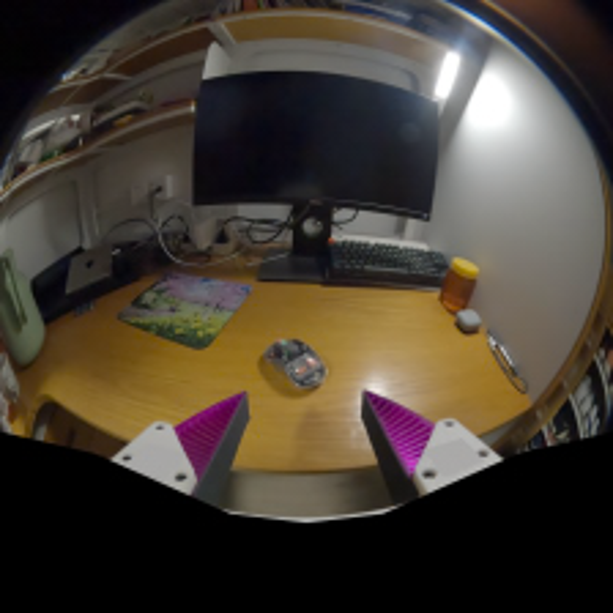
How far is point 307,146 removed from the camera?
41.6 cm

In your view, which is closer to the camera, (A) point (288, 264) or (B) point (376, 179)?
(B) point (376, 179)

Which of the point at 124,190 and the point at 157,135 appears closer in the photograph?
the point at 157,135

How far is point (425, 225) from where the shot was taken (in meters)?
0.732

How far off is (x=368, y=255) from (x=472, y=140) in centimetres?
47.5

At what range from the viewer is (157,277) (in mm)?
545

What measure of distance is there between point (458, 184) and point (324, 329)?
0.571m

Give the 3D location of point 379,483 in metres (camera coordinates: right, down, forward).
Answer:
(0.329, 0.810, 0.827)

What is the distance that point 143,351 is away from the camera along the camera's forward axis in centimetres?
33.8

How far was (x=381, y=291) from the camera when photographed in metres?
0.559

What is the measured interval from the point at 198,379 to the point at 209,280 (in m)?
0.298

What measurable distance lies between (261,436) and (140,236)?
2.853ft

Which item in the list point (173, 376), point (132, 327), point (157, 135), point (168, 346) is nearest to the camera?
point (173, 376)

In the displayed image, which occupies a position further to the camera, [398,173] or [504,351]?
[398,173]

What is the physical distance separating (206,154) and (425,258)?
61.8 centimetres

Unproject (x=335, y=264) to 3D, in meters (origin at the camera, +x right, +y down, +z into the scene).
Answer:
(0.065, -0.095, 0.540)

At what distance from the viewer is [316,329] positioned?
1.406 feet

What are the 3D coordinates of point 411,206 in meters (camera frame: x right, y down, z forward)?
(0.245, -0.231, 0.488)

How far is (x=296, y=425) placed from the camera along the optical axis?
27.1cm

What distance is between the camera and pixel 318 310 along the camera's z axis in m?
0.478

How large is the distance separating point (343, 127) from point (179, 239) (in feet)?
1.960

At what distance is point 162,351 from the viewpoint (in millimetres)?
347

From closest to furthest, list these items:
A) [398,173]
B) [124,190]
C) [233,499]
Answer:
[398,173] < [124,190] < [233,499]
